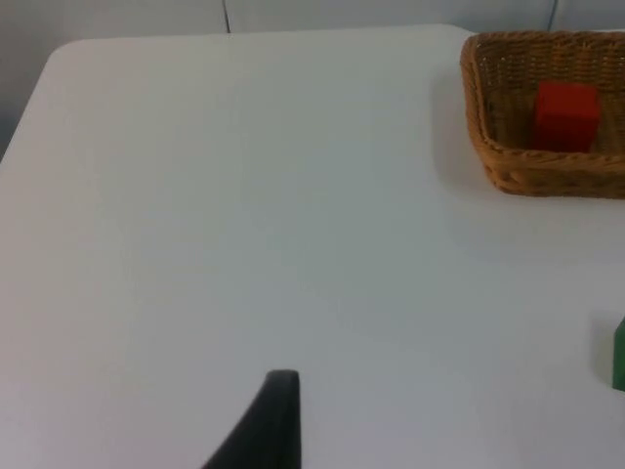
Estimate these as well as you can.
Q1. whether the point at (473, 319) is farther from the viewer than the point at (356, 106)
A1. No.

Q2. What distance is there between the point at (106, 124) and the point at (473, 319)?
A2. 421 millimetres.

Q3. Check whether the distance from the camera to the point at (517, 45) exceeds 1000 millimetres.
A3. No.

Q4. Which one is farther, camera-wise: the point at (106, 124) or the point at (238, 448)?
A4. The point at (106, 124).

Q5. depth of the point at (11, 283)
A5. 497 millimetres.

Q6. Please report the distance between the lens and the point at (49, 317).
A6. 475 millimetres.

Q7. Straight-line distance, the point at (238, 448) to the point at (11, 283)?
A7. 477 millimetres.

